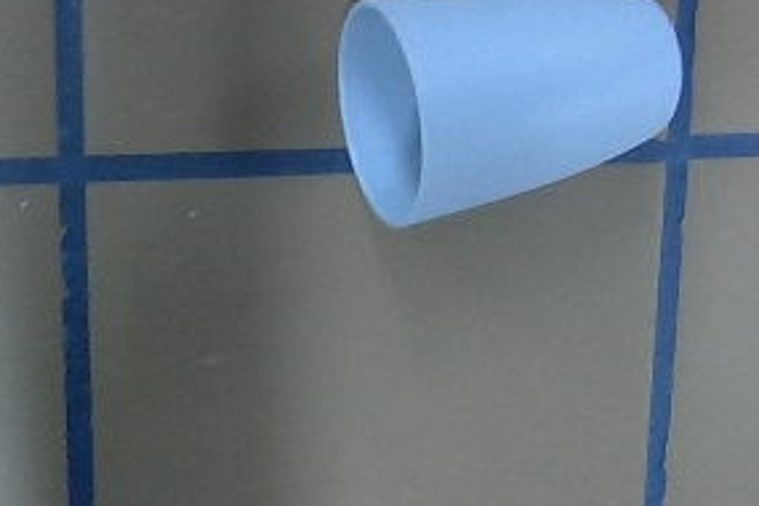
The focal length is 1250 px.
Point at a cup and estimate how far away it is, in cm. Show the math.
Location: (480, 94)
Edges: (344, 117), (680, 79)
Span in the image = sqrt((680 - 344)^2 + (117 - 79)^2) = 338 px
Actual span: about 11.8 cm
Depth = focal length * actual span / span in the image = 1250 * 11.8 / 338 = 43.6 cm
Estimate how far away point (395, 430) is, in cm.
49.4
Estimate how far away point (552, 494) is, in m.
0.516
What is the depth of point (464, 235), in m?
0.485
